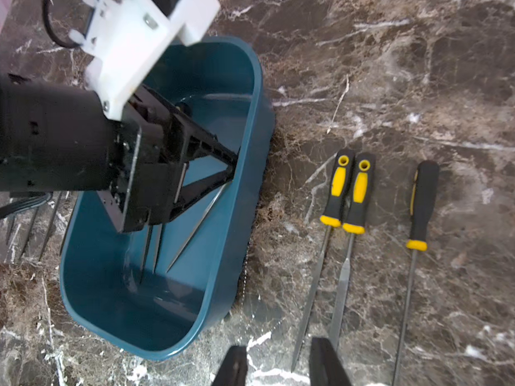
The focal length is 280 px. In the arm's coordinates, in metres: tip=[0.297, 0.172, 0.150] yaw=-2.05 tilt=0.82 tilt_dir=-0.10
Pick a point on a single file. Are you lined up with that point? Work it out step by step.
Single file: at (421, 203)
Where the gripper would land if lowered straight down: (341, 323)
Gap right in the image ≈ 0.065 m
Gap up in the image ≈ 0.080 m
Image right, in the arm's axes = (cos(yaw), sin(yaw)) = (cos(-2.05), sin(-2.05)) = (-0.461, -0.887)
Image up, in the arm's axes = (-sin(yaw), cos(yaw)) = (0.887, -0.461)
Move = gap right * image right + gap up * image up = 0.065 * (-0.461, -0.887) + 0.080 * (0.887, -0.461) = (0.041, -0.095) m
Goal = tip + move = (0.297, 0.172) + (0.041, -0.095) = (0.338, 0.077) m
Distance to move = sqrt(0.041^2 + (-0.095)^2) = 0.103 m
Lined up (within 0.02 m)? 0.103 >= 0.02, so no
